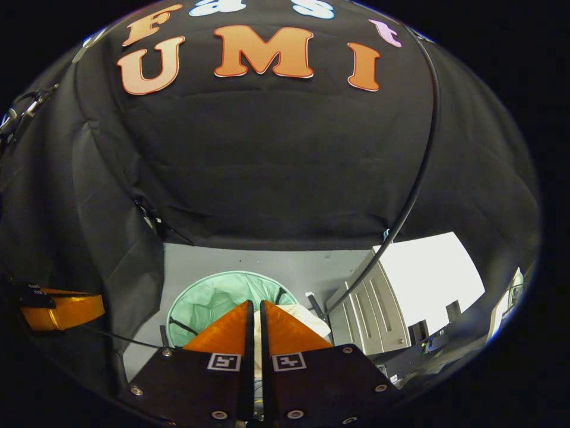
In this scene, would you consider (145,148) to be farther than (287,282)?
No

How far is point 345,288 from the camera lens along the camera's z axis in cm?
76.0

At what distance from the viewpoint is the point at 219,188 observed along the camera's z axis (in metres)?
0.907

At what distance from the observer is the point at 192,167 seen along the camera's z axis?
797mm

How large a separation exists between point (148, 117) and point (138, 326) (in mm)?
1360

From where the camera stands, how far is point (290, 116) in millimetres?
700

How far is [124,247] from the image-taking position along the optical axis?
76.4 centimetres

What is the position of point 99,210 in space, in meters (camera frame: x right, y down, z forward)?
(-0.917, -0.027, 0.604)

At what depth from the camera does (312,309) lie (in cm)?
98.6

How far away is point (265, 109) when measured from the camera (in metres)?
0.663

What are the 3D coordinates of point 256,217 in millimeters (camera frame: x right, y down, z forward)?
(-164, 25, 1075)

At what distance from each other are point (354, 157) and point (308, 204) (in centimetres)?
38.4

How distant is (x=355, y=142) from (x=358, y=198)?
38.0 centimetres

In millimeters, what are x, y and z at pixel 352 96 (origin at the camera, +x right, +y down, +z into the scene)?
(329, -585, 651)

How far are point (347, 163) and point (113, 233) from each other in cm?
130.8

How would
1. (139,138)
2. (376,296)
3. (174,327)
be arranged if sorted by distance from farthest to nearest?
(139,138) > (376,296) > (174,327)

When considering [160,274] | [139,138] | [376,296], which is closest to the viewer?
[376,296]

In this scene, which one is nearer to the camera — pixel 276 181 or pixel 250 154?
pixel 250 154

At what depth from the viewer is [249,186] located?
3.033 ft

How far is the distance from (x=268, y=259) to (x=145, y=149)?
1.053 meters

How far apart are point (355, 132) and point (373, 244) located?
0.962 metres

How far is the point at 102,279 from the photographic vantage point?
1.857ft

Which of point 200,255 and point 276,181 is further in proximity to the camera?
point 200,255
